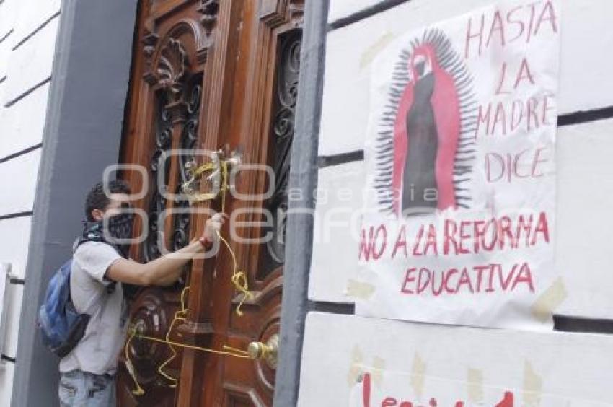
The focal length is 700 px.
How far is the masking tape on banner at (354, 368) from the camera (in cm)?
181.2
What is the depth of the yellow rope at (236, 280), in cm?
265.4
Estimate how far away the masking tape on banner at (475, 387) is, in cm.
153.6
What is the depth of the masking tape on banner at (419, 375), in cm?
165.4
